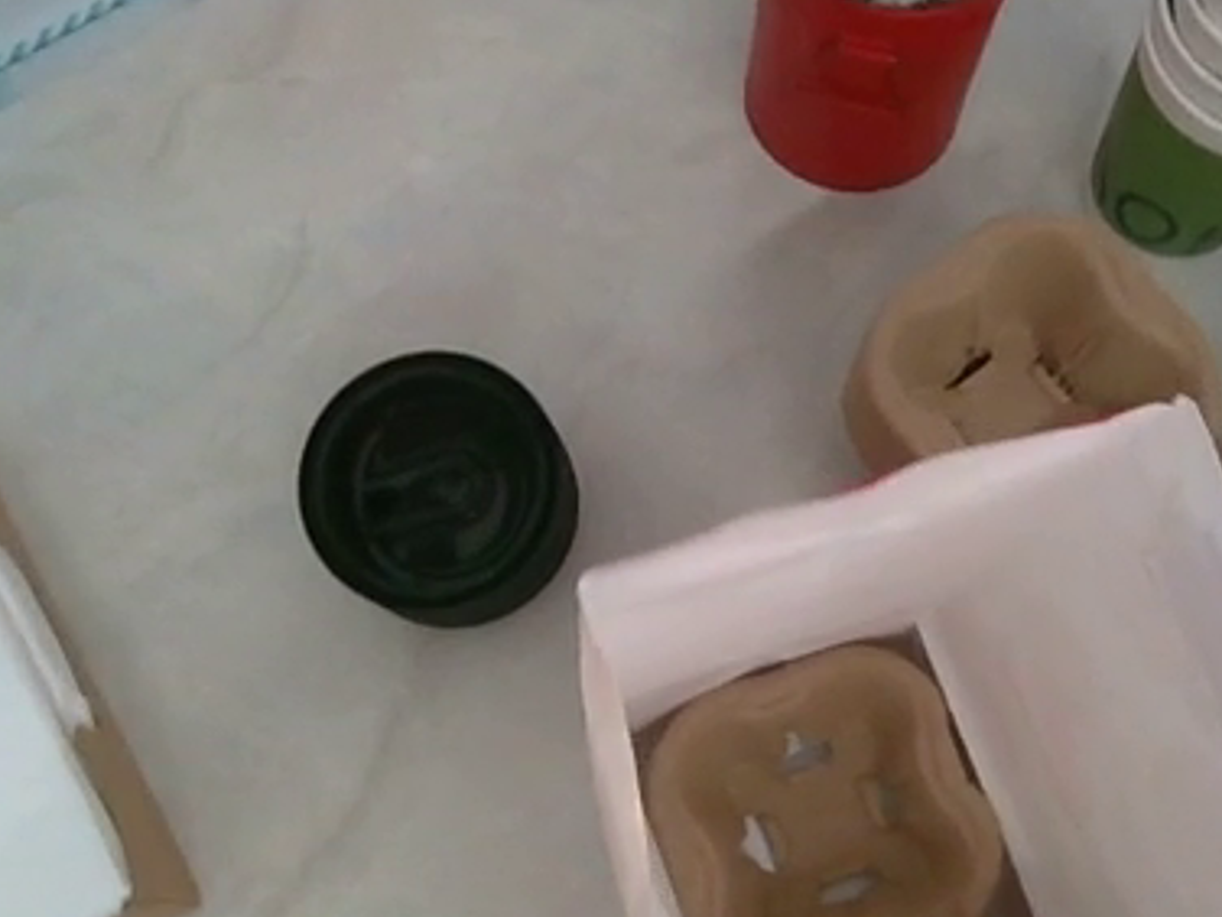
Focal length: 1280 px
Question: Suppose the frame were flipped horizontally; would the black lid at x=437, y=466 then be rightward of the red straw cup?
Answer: yes

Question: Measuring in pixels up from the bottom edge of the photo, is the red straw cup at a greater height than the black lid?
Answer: yes

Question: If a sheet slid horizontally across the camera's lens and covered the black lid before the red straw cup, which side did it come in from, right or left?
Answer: left

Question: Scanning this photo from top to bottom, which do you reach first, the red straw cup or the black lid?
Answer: the red straw cup

